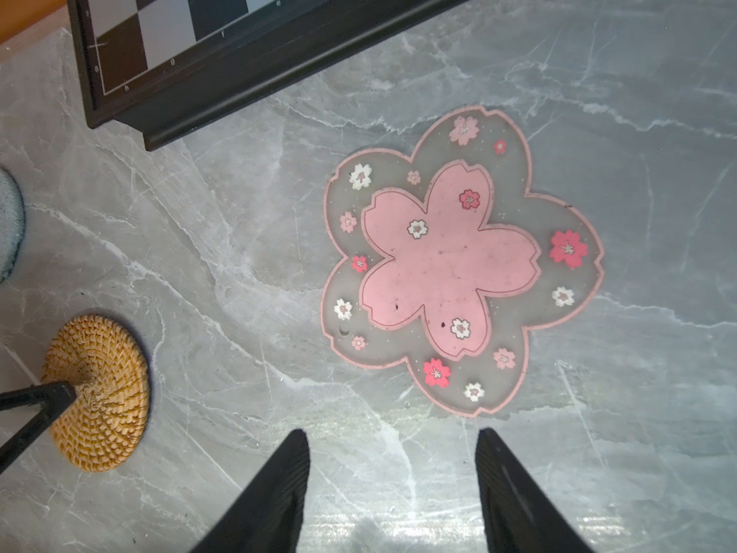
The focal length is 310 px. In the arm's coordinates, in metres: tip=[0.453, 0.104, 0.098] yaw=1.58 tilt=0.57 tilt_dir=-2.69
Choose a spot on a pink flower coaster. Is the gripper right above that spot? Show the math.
Pink flower coaster: pixel (468, 266)
Where the gripper would land: (427, 370)
Gap right in the picture ≈ 0.023 m
Gap up in the picture ≈ 0.055 m
Picture right, in the arm's axes = (cos(yaw), sin(yaw)) = (cos(1.58), sin(1.58)) = (-0.009, 1.000)
Picture up, in the arm's axes = (-sin(yaw), cos(yaw)) = (-1.000, -0.009)
Move = gap right * picture right + gap up * picture up = 0.023 * (-0.009, 1.000) + 0.055 * (-1.000, -0.009) = (-0.055, 0.023) m
Target = tip + move = (0.453, 0.104) + (-0.055, 0.023) = (0.398, 0.127) m
Length of the move = sqrt((-0.055)^2 + 0.023^2) = 0.060 m
Lined up (within 0.02 m)? 0.060 >= 0.02, so no
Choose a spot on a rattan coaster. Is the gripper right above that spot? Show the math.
Rattan coaster: pixel (93, 355)
Where the gripper would land: (427, 370)
Gap right in the picture ≈ -0.246 m
Gap up in the picture ≈ -0.004 m
Picture right, in the arm's axes = (cos(yaw), sin(yaw)) = (cos(1.58), sin(1.58)) = (-0.009, 1.000)
Picture up, in the arm's axes = (-sin(yaw), cos(yaw)) = (-1.000, -0.009)
Move = gap right * picture right + gap up * picture up = -0.246 * (-0.009, 1.000) + (-0.004) * (-1.000, -0.009) = (0.006, -0.246) m
Target = tip + move = (0.453, 0.104) + (0.006, -0.246) = (0.459, -0.142) m
Length of the move = sqrt(0.006^2 + (-0.246)^2) = 0.246 m
Lined up (within 0.02 m)? 0.246 >= 0.02, so no
